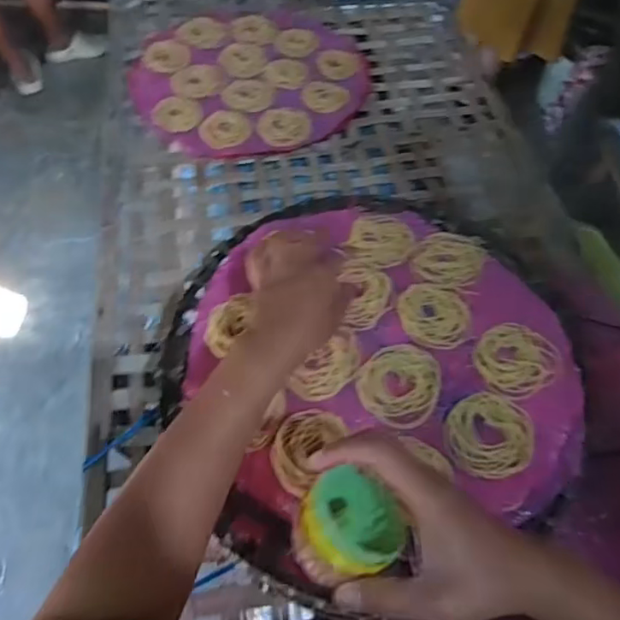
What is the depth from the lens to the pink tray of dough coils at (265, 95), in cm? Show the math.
Opposite edges: (129, 90), (371, 81)
Real size across the view ~ 37.9 cm
Size in the image = sqrt((371 - 129)**2 + (90 - 81)**2) = 242 px
Focal length ~ 560 px
Depth = focal length * real size / size in the image = 560 * 37.9 / 242 = 87.7 cm
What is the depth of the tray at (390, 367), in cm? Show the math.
Opposite edges: (161, 424), (517, 276)
Real size across the view ~ 38.7 cm
Size in the image = sqrt((517 - 161)**2 + (424 - 276)**2) = 386 px
Depth = focal length * real size / size in the image = 560 * 38.7 / 386 = 56.1 cm
